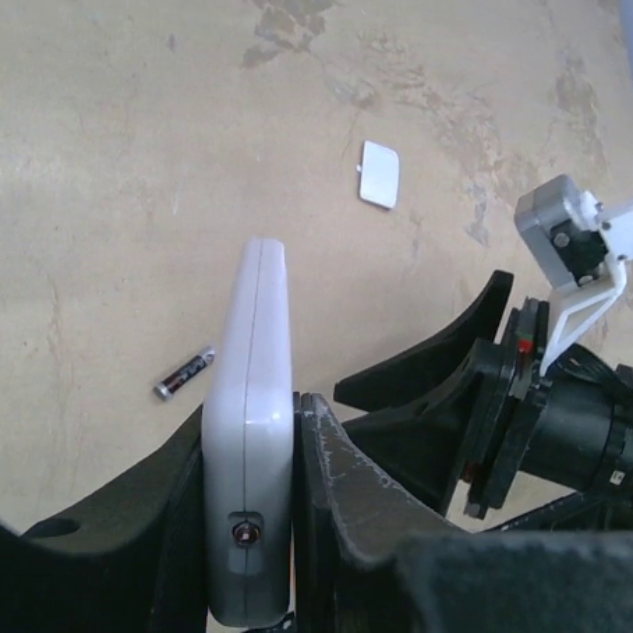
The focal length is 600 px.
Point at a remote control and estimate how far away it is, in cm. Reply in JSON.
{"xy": [247, 384], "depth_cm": 11.1}
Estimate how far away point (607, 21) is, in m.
0.736
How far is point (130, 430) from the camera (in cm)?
33.6
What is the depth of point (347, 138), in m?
0.461
